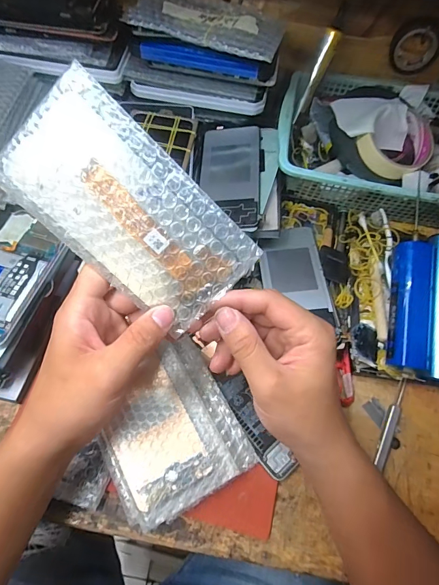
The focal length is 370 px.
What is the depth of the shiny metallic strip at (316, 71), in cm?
45.8
